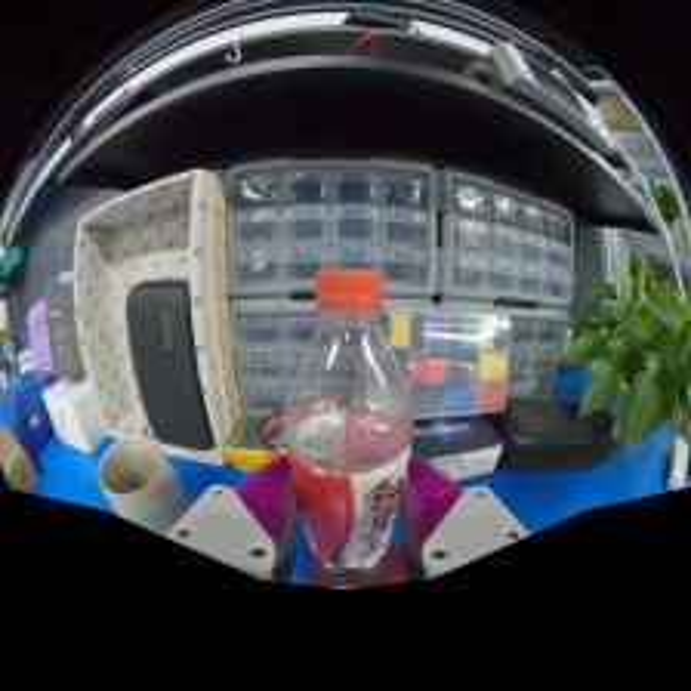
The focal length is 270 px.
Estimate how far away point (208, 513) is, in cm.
7.1
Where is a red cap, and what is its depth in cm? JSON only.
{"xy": [337, 288], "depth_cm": 9.1}
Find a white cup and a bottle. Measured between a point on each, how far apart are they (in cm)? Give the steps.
White cup: pixel (146, 470), depth ≈ 16.9 cm
Bottle: pixel (350, 414), depth ≈ 9.1 cm
Gap across the image ≈ 20.3 cm
Depth gap = 16.9 − 9.1 = 7.8 cm
Total distance = √(gap across the image² + depth gap²) = √(20.3² + 7.8²) = 21.7 cm
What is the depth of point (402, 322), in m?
0.31
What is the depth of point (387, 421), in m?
0.09
